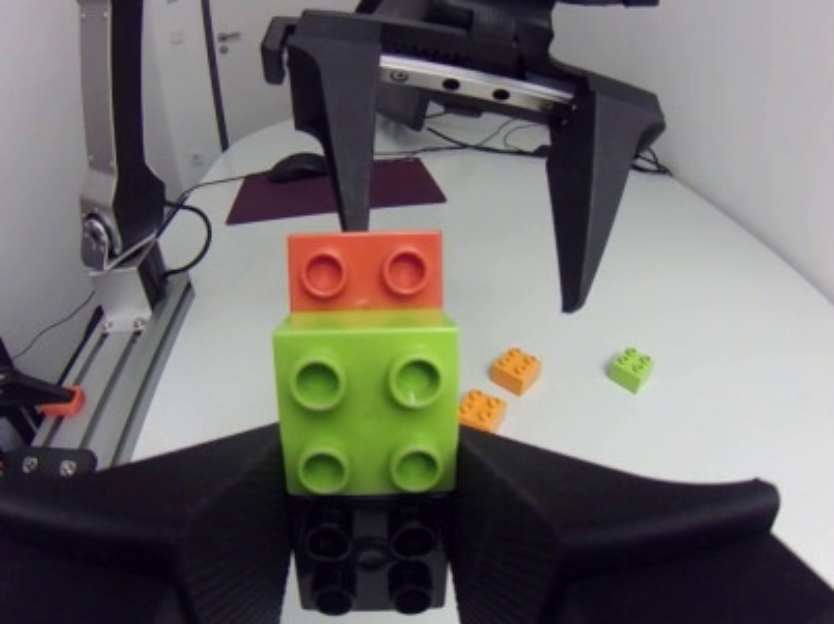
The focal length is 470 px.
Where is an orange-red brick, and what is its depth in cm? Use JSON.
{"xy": [364, 274], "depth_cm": 9.8}
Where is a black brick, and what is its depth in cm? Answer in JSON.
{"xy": [364, 548], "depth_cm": 8.8}
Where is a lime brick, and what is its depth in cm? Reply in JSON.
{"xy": [364, 405], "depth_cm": 8.5}
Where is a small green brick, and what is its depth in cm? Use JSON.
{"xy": [627, 367], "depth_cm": 37.1}
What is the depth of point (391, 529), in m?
0.086
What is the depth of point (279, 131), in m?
1.242
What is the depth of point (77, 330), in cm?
154.8
